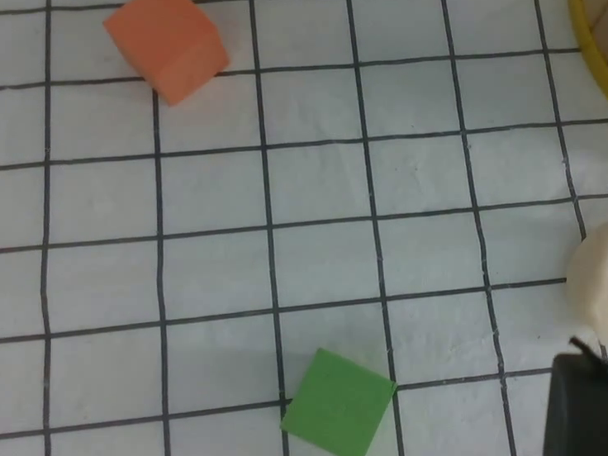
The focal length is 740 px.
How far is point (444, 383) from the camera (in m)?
0.33
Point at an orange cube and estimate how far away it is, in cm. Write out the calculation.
Pixel: (164, 39)
Endpoints: (133, 68), (204, 12)
Span in pixels = sqrt((204 - 133)^2 + (68 - 12)^2) = 90 px
Actual span: about 4.0 cm
Distance = focal length * actual span / span in pixels = 740 * 4.0 / 90 = 32.9 cm
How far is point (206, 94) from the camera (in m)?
0.36
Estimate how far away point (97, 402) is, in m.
0.32
